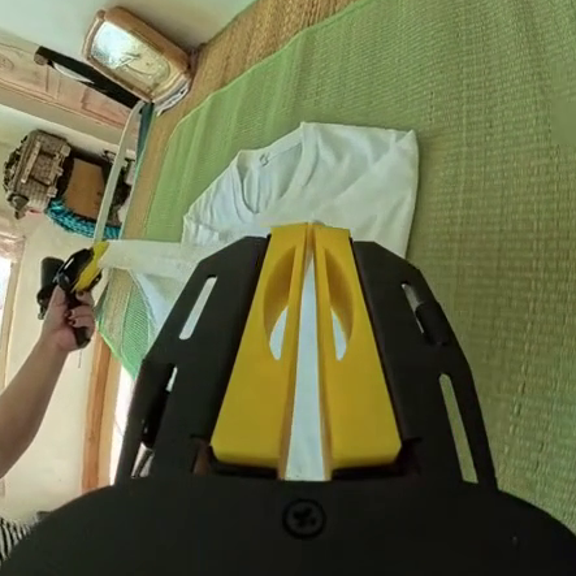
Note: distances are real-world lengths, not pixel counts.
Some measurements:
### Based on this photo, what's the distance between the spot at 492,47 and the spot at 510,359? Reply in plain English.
Best guess: 33.9 cm.

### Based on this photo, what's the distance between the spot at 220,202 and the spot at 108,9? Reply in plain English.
Best guess: 86.7 cm.

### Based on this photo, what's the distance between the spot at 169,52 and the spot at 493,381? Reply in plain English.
Best guess: 126.1 cm.

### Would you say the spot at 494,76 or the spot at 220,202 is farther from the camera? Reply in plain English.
The spot at 220,202 is farther.

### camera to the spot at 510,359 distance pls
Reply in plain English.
28.1 cm, roughly.

